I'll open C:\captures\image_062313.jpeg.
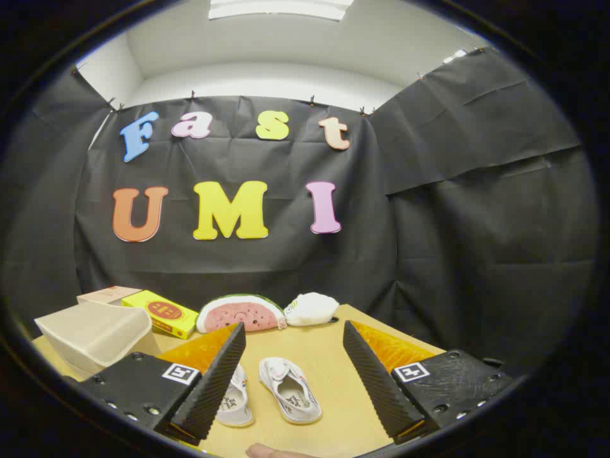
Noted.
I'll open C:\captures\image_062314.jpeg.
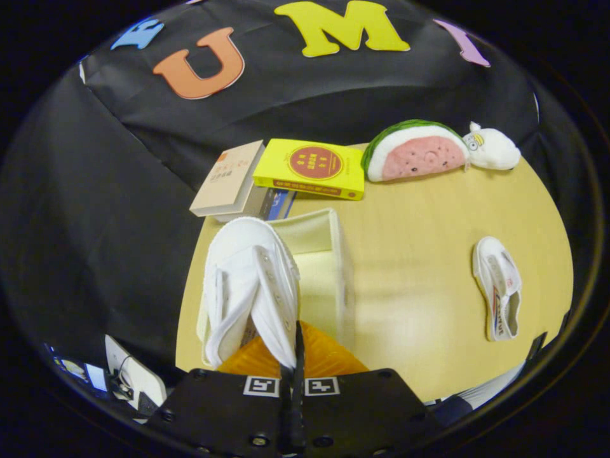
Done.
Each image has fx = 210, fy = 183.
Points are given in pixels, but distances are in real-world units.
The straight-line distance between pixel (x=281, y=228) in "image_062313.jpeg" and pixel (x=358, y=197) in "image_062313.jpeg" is 46 cm.
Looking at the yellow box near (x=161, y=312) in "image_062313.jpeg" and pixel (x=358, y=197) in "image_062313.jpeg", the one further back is pixel (x=358, y=197) in "image_062313.jpeg".
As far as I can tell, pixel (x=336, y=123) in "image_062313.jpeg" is 118 cm from the camera.
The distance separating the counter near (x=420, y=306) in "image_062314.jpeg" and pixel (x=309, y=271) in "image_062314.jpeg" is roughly 24 cm.
